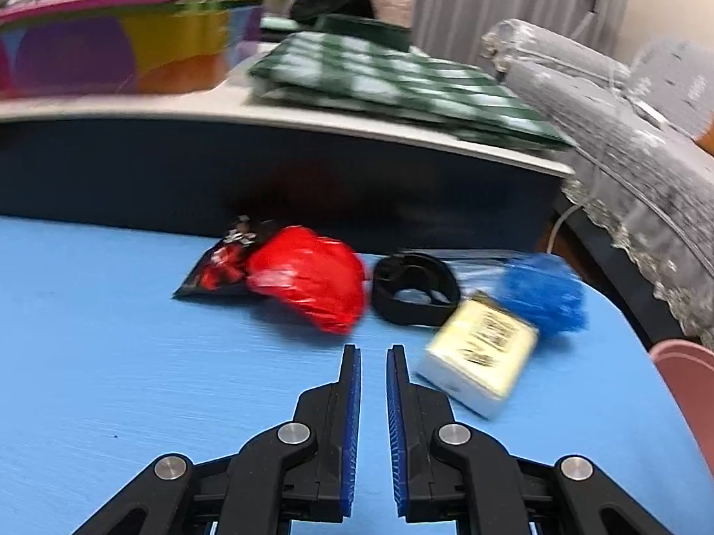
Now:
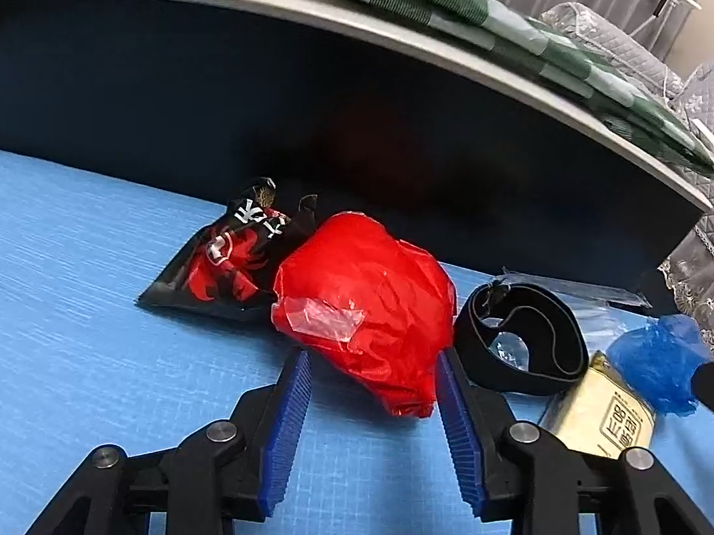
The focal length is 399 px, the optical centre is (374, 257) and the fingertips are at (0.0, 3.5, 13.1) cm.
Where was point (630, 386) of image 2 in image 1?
[505, 308]
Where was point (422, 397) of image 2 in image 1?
[339, 318]
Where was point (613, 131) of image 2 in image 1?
[463, 139]
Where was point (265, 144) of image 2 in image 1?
[237, 195]
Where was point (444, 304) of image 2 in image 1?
[353, 270]
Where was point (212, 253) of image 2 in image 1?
[214, 261]
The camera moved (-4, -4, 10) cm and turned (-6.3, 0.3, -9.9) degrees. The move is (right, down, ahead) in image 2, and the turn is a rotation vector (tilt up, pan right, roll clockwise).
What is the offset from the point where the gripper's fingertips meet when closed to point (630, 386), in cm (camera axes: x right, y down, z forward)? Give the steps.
Same point in image 1: (505, 308)
Lens distortion: too large to triangulate
Depth ≈ 15.4 cm
Right of the camera ≈ 12.2 cm
Down from the camera ≈ 6.2 cm
Offset = (right, down, depth) - fingertips = (12.2, 6.2, 15.4) - (0.0, 3.5, 13.1) = (12.2, 2.7, 2.3) cm
Is that point where the fingertips would close? no
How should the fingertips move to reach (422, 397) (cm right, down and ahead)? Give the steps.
Same point in image 1: (339, 318)
Lens distortion: small
Without the rotation = (339, 318) rotated by (6.3, -0.3, 9.9) degrees = (331, 267)
Disparity in y = 267 - 397 = -130 px
Pixels from centre = 267 - 257 = 10 px
Depth = (focal length · move down - pixels from centre · move ahead) / disparity = (399 · (-4) - 10 · 10) / (-130) = (-1596 - 100) / (-130) = -1696 / (-130) = 13.0 cm
Right of the camera ≈ 1.7 cm
Down from the camera ≈ 4.8 cm
Offset = (right, down, depth) - fingertips = (1.7, 4.8, 13.0) - (0.0, 3.5, 13.1) = (1.7, 1.3, -0.1) cm
Is that point where the fingertips would close? maybe
